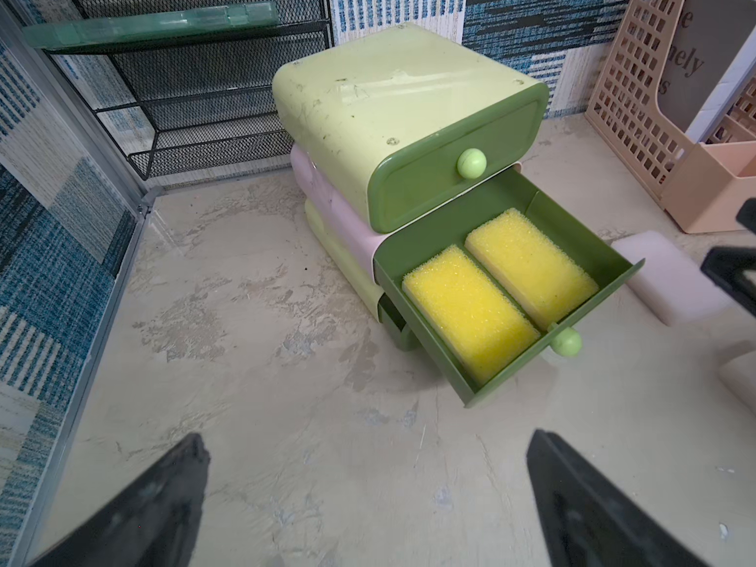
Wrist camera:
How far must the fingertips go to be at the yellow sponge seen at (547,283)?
28.5 centimetres
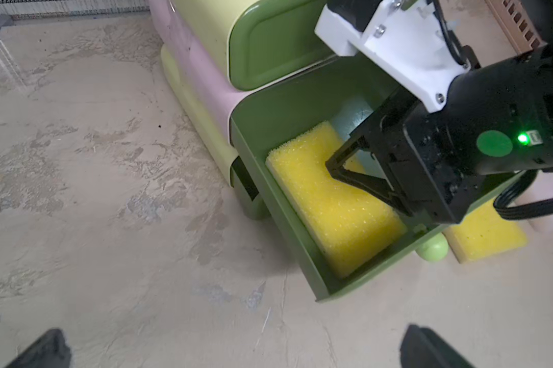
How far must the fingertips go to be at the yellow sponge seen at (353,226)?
20.7 centimetres
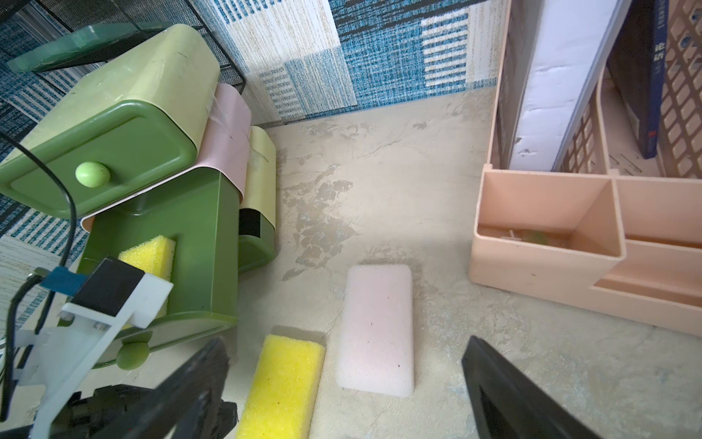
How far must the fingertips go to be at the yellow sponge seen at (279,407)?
20.1 centimetres
